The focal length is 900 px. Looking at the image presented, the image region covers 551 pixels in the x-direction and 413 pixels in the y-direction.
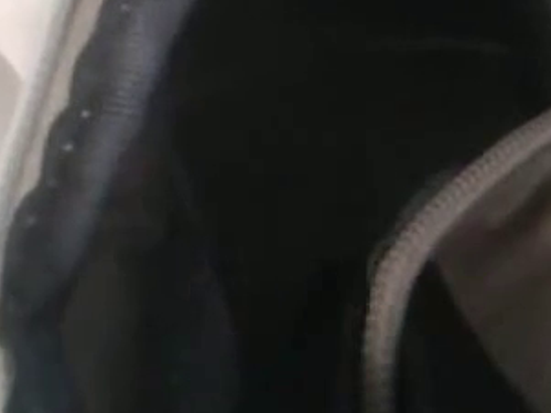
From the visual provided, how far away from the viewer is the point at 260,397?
0.087 metres

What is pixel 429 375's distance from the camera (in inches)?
3.48

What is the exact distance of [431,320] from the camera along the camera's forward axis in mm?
99

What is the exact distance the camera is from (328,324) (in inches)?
3.90
